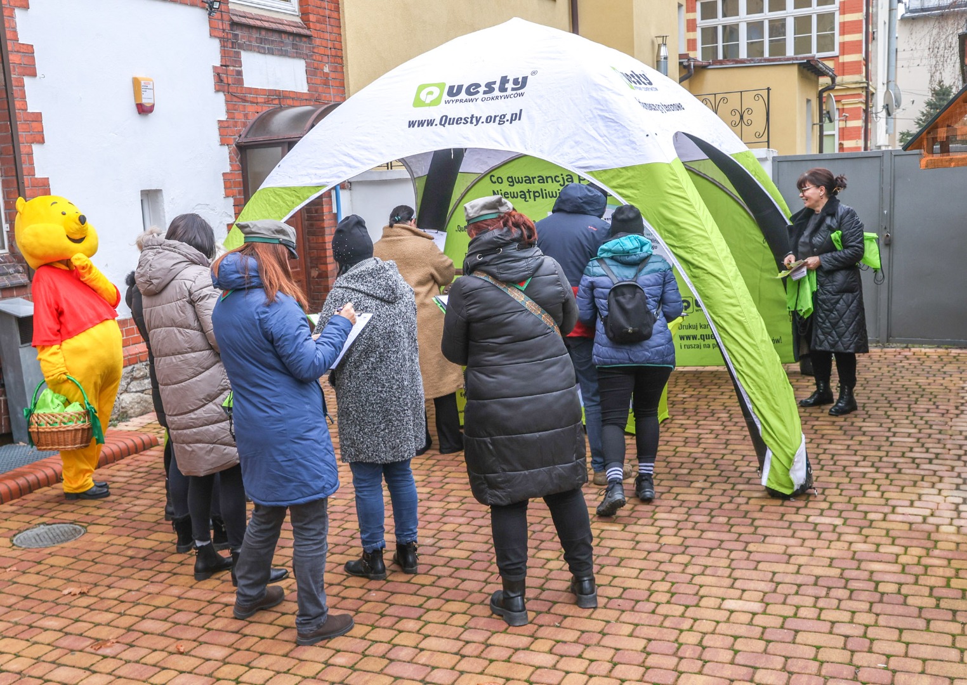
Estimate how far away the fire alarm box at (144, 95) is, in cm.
843.8
